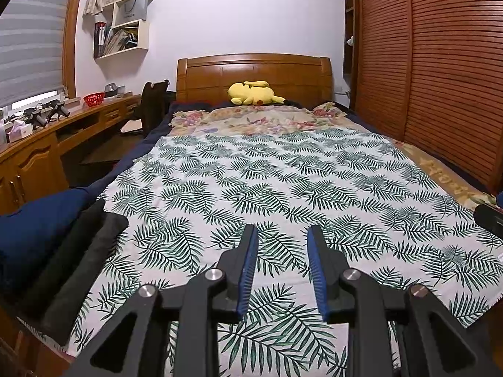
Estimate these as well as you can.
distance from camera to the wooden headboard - 6.2 feet.
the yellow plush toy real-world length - 1.3 feet.
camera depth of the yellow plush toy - 5.8 feet.
